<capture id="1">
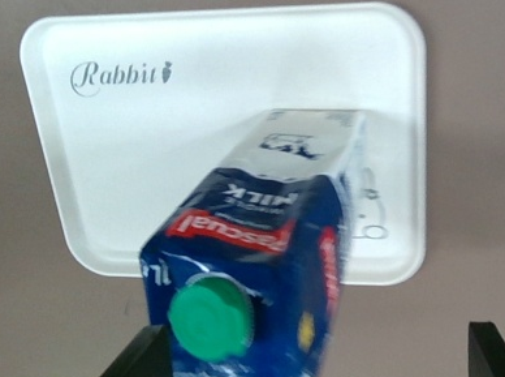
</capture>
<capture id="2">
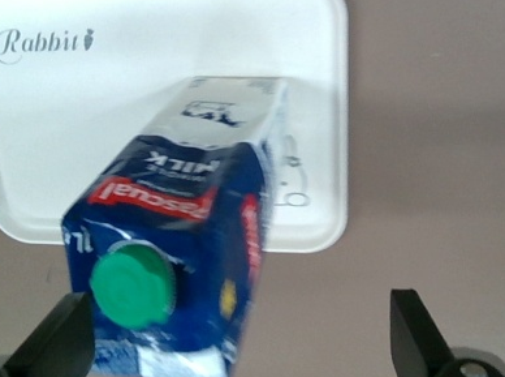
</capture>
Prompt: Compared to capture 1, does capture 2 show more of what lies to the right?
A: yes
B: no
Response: A

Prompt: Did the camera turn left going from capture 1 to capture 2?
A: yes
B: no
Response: B

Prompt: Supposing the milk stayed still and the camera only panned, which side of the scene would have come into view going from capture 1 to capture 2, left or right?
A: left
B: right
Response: B

